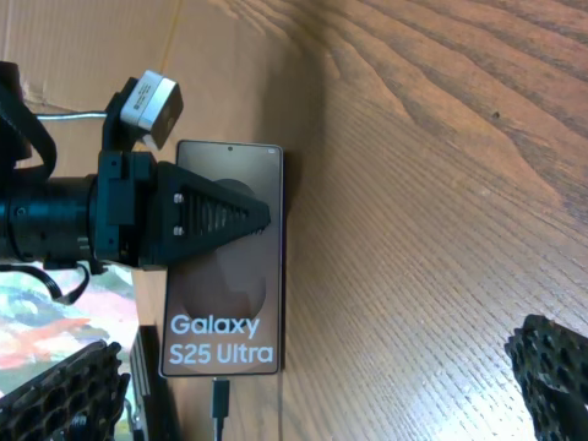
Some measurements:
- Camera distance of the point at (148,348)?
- 49.6 cm
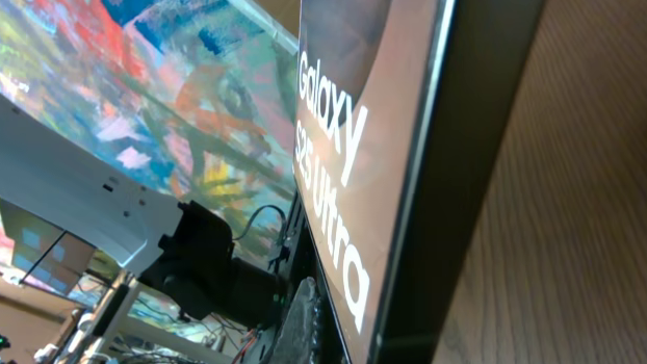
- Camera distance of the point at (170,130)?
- 107.0 cm
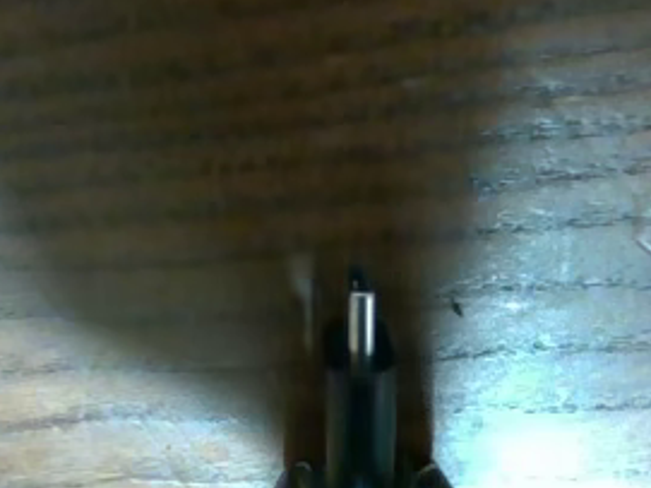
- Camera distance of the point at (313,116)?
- 6.7 cm
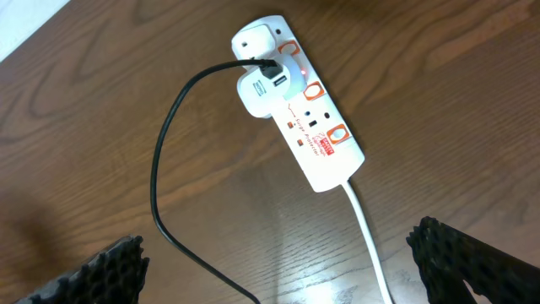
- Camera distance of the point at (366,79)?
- 30.6 cm
